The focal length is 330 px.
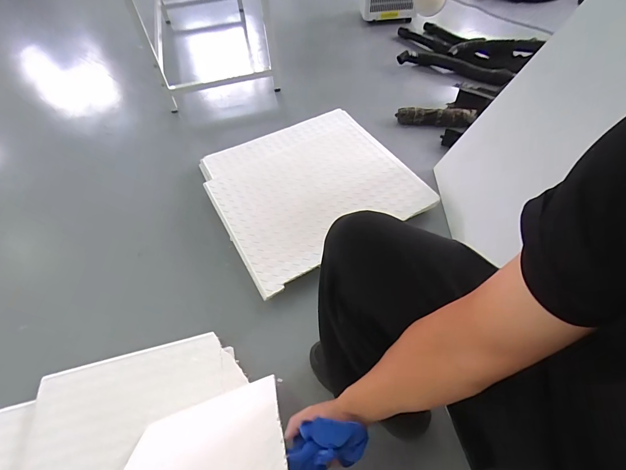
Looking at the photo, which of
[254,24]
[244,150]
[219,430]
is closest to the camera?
[219,430]

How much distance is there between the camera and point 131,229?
1.809 meters

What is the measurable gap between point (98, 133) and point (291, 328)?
130.4cm

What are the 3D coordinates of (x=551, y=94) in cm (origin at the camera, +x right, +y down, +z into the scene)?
(66.9, -39.4, 92.9)

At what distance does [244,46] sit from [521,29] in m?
1.693

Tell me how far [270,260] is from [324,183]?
31.3cm

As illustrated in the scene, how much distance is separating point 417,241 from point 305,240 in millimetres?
503

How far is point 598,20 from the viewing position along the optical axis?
0.798 metres

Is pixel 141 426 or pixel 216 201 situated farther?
pixel 216 201

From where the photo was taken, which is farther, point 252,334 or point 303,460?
point 252,334

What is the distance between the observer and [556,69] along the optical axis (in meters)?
0.876

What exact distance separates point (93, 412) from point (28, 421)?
16.3 centimetres

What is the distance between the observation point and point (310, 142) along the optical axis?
118.8cm

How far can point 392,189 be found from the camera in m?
1.021

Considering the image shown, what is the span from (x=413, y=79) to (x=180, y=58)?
5.220 ft

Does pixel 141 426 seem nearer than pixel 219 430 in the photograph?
No

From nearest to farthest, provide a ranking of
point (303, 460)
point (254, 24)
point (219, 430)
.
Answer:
point (303, 460), point (219, 430), point (254, 24)

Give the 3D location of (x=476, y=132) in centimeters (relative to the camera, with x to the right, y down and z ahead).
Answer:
(51.1, -32.0, 103.2)

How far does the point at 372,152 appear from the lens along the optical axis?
1.111 m

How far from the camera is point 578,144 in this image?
1039mm

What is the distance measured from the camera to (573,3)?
1.909 meters

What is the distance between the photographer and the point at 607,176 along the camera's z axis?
0.695ft

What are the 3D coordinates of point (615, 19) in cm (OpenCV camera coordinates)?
(73.5, -52.4, 80.4)
